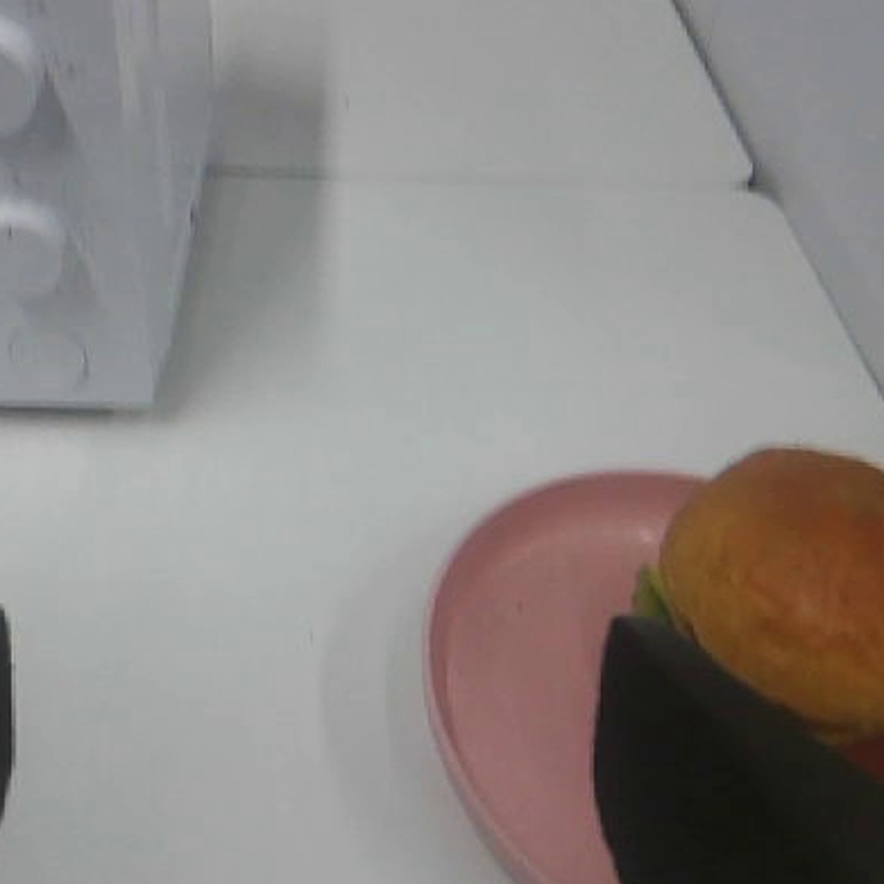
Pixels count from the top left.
lateral correction for the burger @ column 817, row 583:
right
the pink plate @ column 540, row 665 offset from the jaw tips along pointing direction (mm):
266
the burger @ column 817, row 583 forward separation from fingertips along the gripper's pointing direction (mm):
180
side offset from the jaws to the pink plate @ column 540, row 665 (mm):
right: 92
